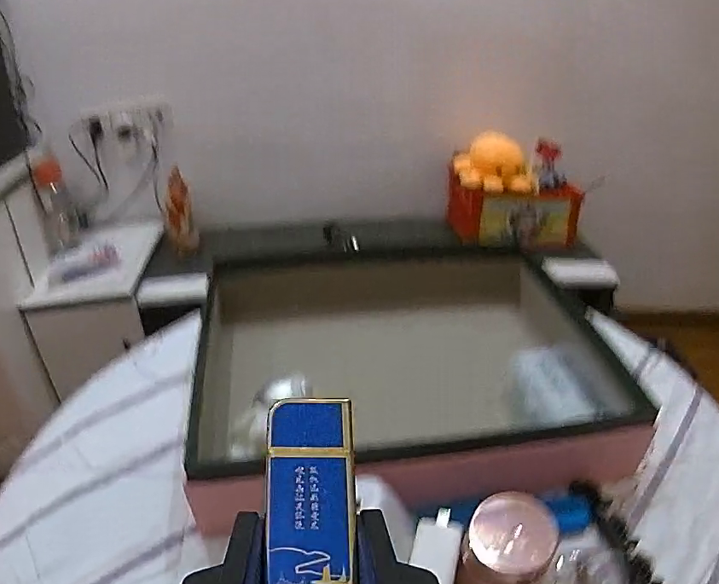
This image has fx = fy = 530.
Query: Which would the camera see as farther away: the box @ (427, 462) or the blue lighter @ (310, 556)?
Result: The box.
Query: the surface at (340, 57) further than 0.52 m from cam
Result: Yes.
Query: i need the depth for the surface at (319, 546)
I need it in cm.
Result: About 9.7 cm.
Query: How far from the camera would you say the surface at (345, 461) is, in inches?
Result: About 4.3 in.
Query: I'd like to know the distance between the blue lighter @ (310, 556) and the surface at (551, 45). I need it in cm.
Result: About 152.1 cm.
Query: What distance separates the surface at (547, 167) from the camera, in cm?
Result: About 141.1 cm.
